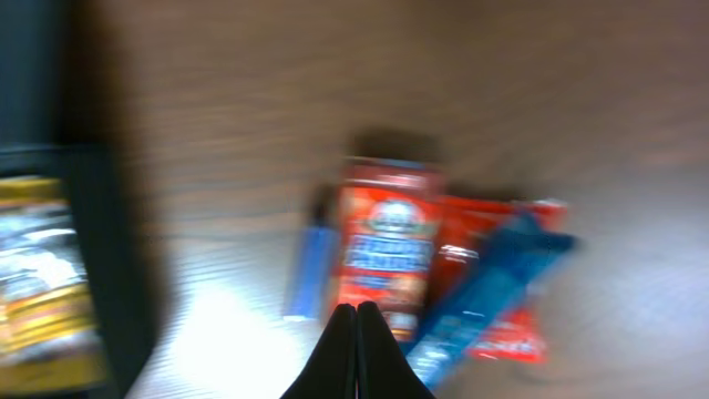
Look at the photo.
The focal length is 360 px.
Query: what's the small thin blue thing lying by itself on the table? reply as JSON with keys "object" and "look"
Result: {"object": "unclear, too blurry to identify", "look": "short, narrow blue strip with a dark end"}
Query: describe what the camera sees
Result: A blurry view down at a brown surface with a few red and blue packet-like items near the dark gripper tips, and a dark-edged container with yellowish contents at the left.
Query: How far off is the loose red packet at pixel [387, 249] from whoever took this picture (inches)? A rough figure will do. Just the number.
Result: 11
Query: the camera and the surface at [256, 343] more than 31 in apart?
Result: No.
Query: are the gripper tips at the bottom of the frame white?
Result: No, they're black.
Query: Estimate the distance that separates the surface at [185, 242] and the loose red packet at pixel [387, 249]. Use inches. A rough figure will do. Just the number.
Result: 7
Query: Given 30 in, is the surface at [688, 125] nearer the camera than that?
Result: Yes.
